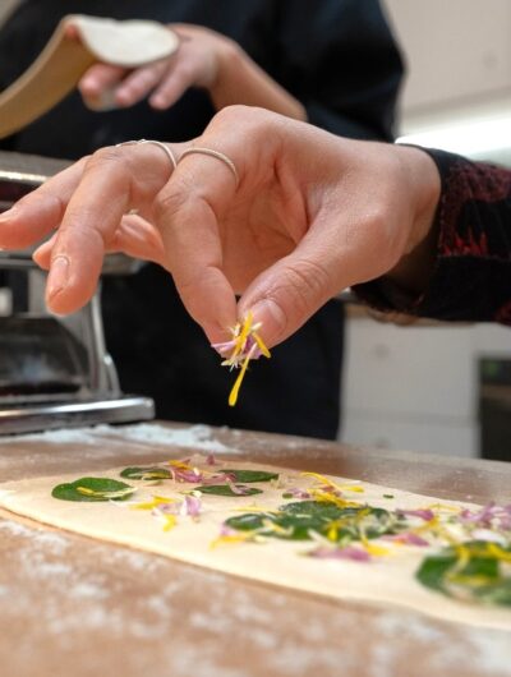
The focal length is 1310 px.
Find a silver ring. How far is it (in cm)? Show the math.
Position in the image: (212, 155)
Edges: (187, 148), (236, 170)
Span in the image = sqrt((236 - 187)^2 + (170 - 148)^2) = 54 px
True span ≈ 1.8 cm
Depth = focal length * true span / span in the image = 1310 * 1.8 / 54 = 43.7 cm
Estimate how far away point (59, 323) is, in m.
0.622
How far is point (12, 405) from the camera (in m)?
0.574
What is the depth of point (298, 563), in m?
0.334
